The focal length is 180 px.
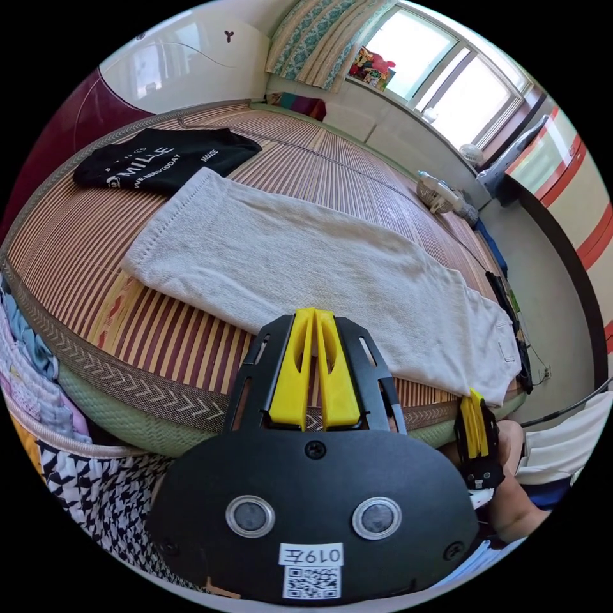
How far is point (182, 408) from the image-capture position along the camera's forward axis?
135mm

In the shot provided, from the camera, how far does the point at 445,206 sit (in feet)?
2.706

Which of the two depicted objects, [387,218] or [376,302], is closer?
[376,302]

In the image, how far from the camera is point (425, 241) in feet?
1.616

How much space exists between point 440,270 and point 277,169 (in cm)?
49.7

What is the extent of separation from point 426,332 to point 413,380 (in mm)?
96

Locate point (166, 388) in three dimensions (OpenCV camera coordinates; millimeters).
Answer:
(-141, 76, 135)

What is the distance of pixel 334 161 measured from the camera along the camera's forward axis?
22.57 inches

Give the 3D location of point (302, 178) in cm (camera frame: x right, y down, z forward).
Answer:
(-1.7, -33.9, 38.9)

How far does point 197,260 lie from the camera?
0.576ft

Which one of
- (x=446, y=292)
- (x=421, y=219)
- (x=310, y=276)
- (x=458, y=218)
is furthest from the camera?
(x=458, y=218)

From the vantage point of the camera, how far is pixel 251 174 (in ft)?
1.087

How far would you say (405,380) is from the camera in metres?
0.255

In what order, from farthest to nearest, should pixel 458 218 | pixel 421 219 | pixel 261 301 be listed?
pixel 458 218 → pixel 421 219 → pixel 261 301

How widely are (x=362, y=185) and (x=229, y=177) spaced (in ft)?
1.404

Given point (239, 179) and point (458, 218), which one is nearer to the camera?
point (239, 179)

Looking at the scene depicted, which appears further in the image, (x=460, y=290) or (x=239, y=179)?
(x=460, y=290)

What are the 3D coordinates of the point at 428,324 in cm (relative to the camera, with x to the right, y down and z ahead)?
(22.7, 2.6, 29.9)

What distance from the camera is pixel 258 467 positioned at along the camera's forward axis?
0.041 m

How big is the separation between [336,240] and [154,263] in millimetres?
258

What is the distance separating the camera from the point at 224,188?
22.0cm

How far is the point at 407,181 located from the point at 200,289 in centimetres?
155.1

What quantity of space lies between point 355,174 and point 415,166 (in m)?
1.550
